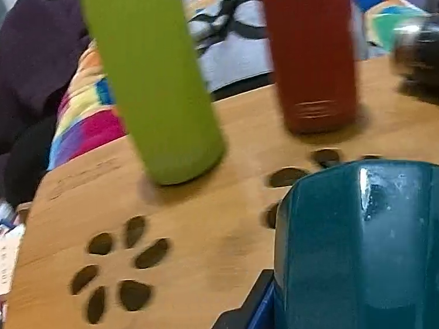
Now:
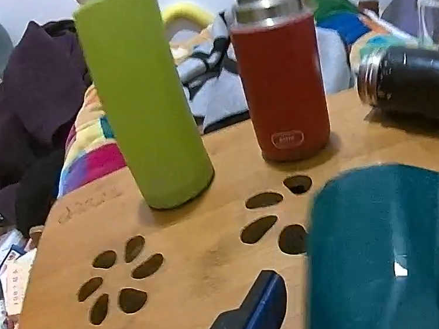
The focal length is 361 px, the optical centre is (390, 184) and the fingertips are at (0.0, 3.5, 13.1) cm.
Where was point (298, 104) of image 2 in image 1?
[328, 69]
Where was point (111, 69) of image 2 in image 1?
[116, 21]
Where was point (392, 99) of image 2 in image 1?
[433, 71]
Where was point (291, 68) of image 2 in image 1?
[323, 28]
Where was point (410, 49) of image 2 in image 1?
out of view
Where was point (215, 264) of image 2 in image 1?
[232, 252]
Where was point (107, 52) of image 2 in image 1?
[112, 1]
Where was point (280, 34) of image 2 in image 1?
out of view
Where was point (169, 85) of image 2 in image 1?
[179, 42]
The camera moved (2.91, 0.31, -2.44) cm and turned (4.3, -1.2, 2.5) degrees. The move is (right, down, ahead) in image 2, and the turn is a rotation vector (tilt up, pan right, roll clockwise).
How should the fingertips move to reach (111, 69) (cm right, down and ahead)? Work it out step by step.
Same point in image 1: (116, 21)
Lens distortion: too large to triangulate
Depth ≈ 16.8 cm
Right of the camera ≈ -17.6 cm
Down from the camera ≈ -7.3 cm
From the fingertips = (right, down, depth) - fingertips = (-17.6, -7.3, 16.8) - (0.0, 3.5, 13.1) = (-17.6, -10.8, 3.7) cm
Between the fingers? no
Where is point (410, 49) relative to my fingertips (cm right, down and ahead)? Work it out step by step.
Same point in image 1: out of view, so can't triangulate
Depth ≈ 28.1 cm
Right of the camera ≈ 1.6 cm
Down from the camera ≈ -11.1 cm
From the fingertips = (right, down, depth) - fingertips = (1.6, -11.1, 28.1) - (0.0, 3.5, 13.1) = (1.6, -14.6, 15.0) cm
Between the fingers? no
